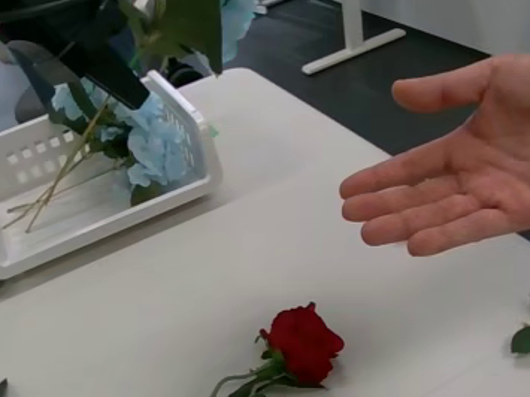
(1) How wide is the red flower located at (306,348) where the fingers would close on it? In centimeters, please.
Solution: 5.4 cm.
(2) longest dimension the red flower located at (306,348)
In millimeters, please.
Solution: 79 mm.
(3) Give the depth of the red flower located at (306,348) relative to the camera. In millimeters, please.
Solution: 580 mm.
